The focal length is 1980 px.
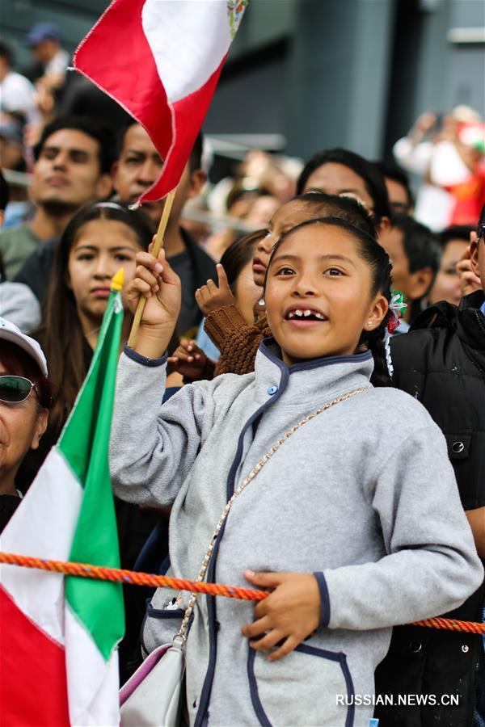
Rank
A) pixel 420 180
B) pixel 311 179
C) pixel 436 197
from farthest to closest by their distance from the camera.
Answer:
pixel 420 180, pixel 436 197, pixel 311 179

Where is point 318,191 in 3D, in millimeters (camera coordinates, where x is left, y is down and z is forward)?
(-283, -639, 7324)

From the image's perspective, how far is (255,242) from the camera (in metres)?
6.80

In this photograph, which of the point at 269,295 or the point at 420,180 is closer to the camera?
the point at 269,295

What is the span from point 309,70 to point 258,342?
17.6 metres

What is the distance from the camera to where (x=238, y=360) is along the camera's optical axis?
537 centimetres

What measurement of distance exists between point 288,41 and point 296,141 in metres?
2.14

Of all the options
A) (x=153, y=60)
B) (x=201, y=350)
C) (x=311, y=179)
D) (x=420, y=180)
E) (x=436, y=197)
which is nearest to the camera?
(x=153, y=60)

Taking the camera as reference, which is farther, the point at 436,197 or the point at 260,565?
the point at 436,197

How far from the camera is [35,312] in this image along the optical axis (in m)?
8.00

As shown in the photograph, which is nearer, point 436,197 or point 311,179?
point 311,179

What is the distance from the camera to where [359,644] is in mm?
4111

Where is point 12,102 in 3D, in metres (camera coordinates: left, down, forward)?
(1.81, -2.06, 15.60)

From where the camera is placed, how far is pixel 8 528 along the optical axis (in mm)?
3988

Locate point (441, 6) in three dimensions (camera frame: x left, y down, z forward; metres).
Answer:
(-2.28, -4.08, 22.60)

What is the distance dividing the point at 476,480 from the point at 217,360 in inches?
62.1

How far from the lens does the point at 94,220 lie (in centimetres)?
771

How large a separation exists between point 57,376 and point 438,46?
16548 mm

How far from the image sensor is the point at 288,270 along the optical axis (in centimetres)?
462

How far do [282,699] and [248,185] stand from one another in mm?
11075

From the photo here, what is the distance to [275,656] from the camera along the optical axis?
3.93 metres

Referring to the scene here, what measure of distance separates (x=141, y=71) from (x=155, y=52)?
0.07 m

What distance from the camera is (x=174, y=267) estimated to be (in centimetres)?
849
